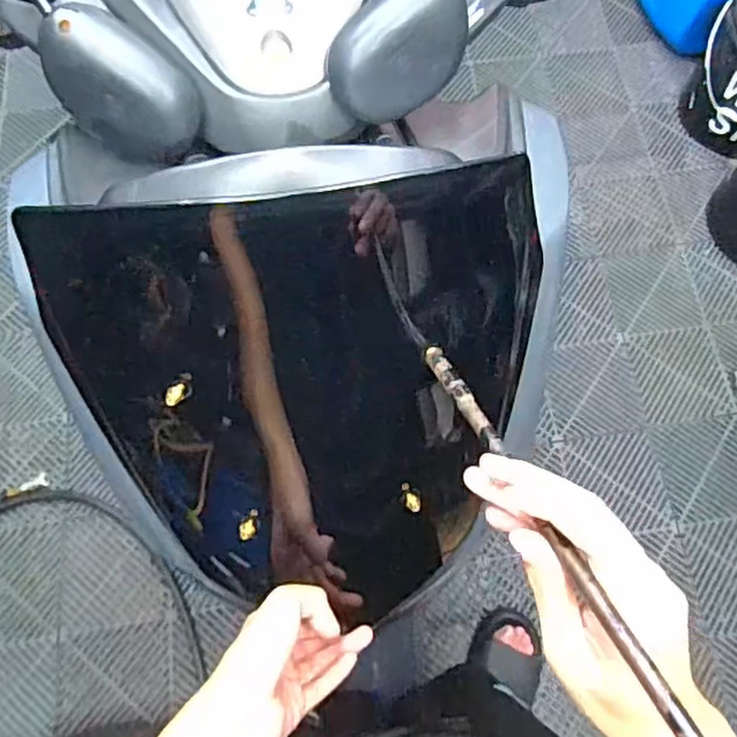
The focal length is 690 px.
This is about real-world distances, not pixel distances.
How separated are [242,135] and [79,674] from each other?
1190 mm

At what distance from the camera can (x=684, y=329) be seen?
1.481 metres

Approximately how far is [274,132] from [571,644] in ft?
1.304

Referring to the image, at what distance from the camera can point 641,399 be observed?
1456 mm

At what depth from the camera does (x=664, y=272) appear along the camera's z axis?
4.982ft

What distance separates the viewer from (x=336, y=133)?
0.527 m

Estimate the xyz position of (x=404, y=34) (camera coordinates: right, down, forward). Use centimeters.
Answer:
(2.8, -25.1, 47.5)

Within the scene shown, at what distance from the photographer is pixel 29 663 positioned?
1.399 metres

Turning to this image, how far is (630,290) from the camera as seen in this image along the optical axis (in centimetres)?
150.9

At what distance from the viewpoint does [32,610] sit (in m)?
1.418

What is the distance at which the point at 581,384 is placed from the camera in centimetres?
146.2

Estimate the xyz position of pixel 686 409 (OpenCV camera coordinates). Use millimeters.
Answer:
(680, 74, 1447)

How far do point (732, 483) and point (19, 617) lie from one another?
1388 mm

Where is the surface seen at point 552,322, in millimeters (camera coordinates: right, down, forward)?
(406, -111, 1474)

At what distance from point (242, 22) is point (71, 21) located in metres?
0.117

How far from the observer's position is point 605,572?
0.353 m

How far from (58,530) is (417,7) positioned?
1.274 metres
